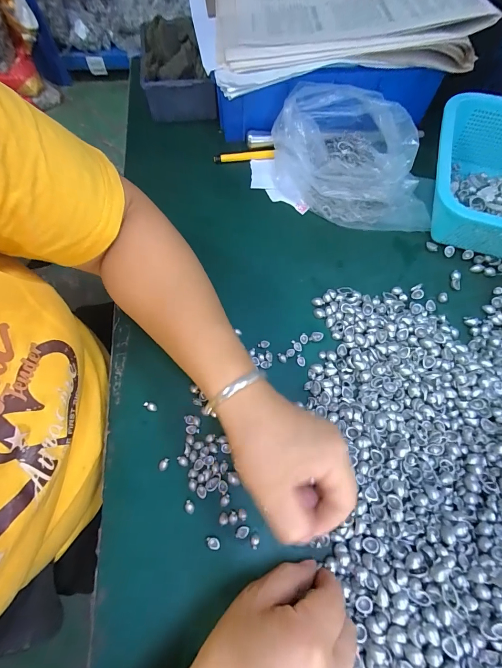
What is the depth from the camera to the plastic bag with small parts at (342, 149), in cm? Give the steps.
Edge pixels: (274, 148), (419, 148)
Actual size parallel to the image plane: about 17.3 cm
Size in the image = 419 - 274 = 145 px
Focal length: about 320 px
Distance from the camera = focal length * actual size / size in the image = 320 * 17.3 / 145 = 38.2 cm
